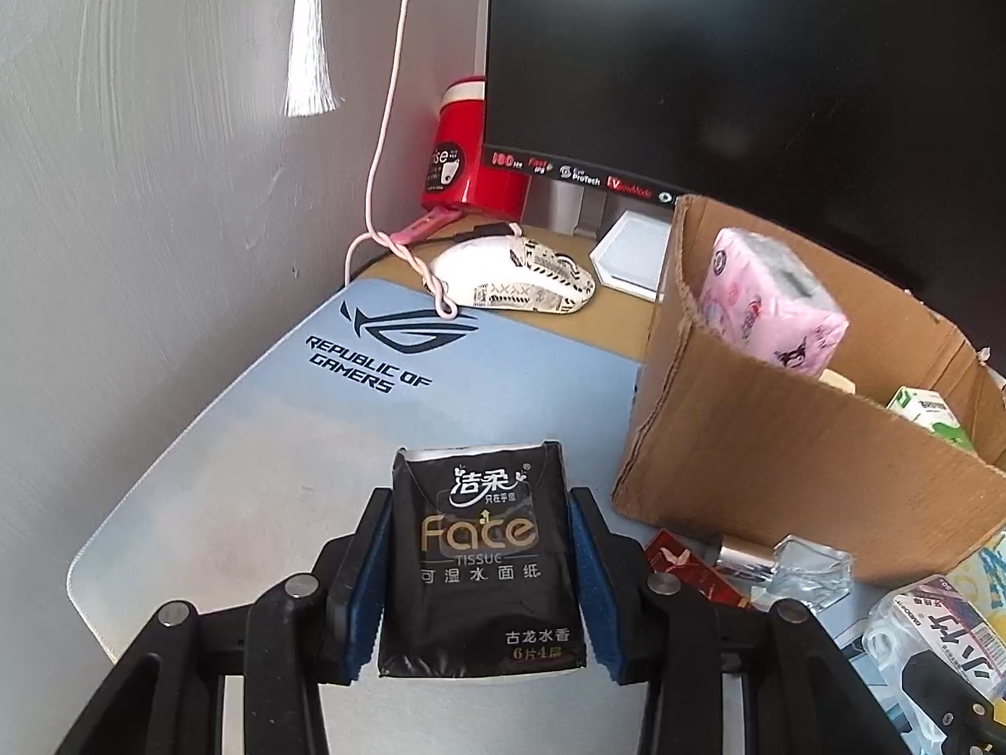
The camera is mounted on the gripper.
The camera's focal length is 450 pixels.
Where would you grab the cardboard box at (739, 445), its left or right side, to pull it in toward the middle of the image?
left

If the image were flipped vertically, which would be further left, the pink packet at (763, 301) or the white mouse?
the white mouse

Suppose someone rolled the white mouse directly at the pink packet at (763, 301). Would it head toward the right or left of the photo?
right

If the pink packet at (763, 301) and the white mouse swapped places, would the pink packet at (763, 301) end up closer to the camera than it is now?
no

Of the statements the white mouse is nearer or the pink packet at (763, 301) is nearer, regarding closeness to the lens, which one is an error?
the white mouse is nearer

